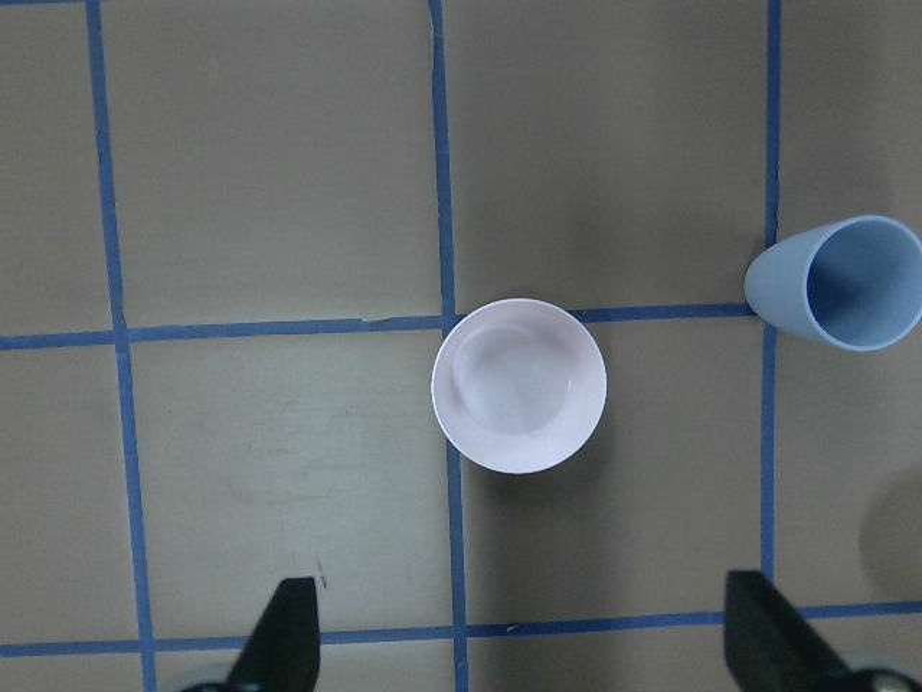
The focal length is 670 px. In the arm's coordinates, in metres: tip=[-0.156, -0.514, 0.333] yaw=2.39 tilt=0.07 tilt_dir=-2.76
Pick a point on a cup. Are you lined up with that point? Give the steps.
Cup: at (840, 284)
Going straight down, the gripper lands at: (472, 403)
Gap right in the image ≈ 0.256 m
Gap up in the image ≈ 0.080 m
Image right, in the arm's axes = (cos(yaw), sin(yaw)) = (cos(2.39), sin(2.39)) = (-0.731, 0.683)
Image up, in the arm's axes = (-sin(yaw), cos(yaw)) = (-0.683, -0.731)
Move = gap right * image right + gap up * image up = 0.256 * (-0.731, 0.683) + 0.080 * (-0.683, -0.731) = (-0.242, 0.116) m
Target = tip + move = (-0.156, -0.514) + (-0.242, 0.116) = (-0.398, -0.398) m
Length of the move = sqrt((-0.242)^2 + 0.116^2) = 0.268 m
Lined up (within 0.02 m)? 0.268 >= 0.02, so no
